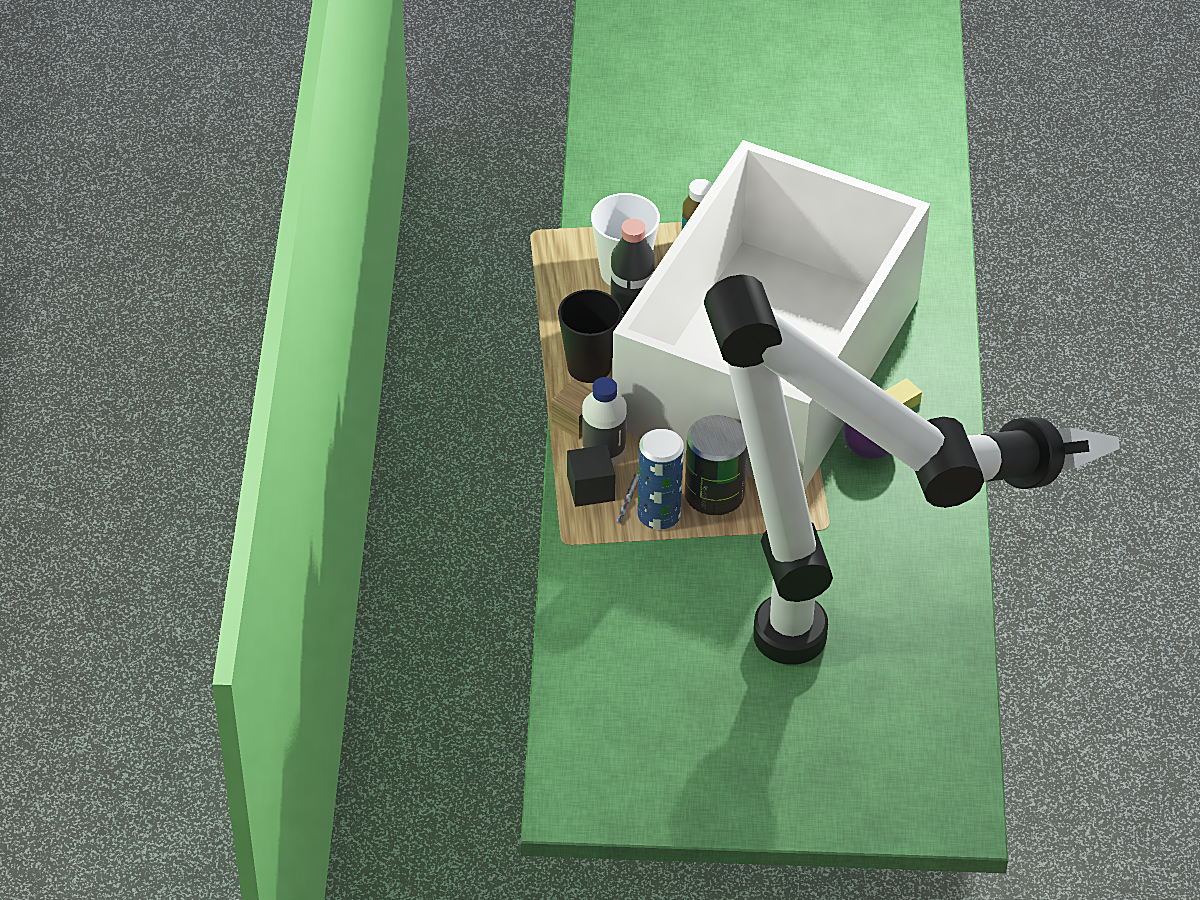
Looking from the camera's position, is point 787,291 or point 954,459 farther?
point 787,291

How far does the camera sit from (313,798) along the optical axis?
426.1cm

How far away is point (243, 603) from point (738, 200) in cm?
101.2

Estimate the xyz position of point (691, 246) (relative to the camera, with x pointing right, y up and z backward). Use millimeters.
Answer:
(115, 256, -4021)

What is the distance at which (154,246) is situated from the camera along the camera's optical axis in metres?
5.294

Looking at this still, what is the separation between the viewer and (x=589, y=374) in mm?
4049

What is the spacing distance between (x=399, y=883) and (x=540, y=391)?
3.114ft

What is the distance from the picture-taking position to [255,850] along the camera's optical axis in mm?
3644

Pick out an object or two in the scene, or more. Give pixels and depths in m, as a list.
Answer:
- cube (591, 475): 3.896 m

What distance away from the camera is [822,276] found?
4188 mm

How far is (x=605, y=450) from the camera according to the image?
12.869ft

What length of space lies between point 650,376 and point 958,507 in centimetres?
41.2

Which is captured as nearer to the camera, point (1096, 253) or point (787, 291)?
point (787, 291)

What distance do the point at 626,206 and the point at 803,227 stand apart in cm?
23.1

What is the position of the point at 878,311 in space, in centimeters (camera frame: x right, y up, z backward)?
(34.6, 17.2, -398.2)

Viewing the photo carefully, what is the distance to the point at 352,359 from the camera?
15.073ft

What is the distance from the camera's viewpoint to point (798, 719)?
3.719 meters

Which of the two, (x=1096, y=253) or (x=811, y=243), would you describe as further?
(x=1096, y=253)
